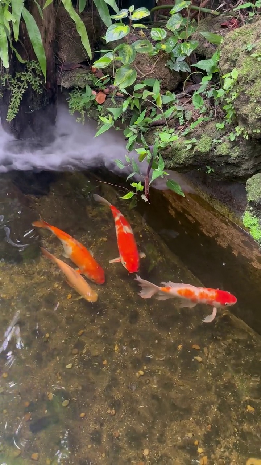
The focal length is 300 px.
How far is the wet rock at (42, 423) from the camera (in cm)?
252.5
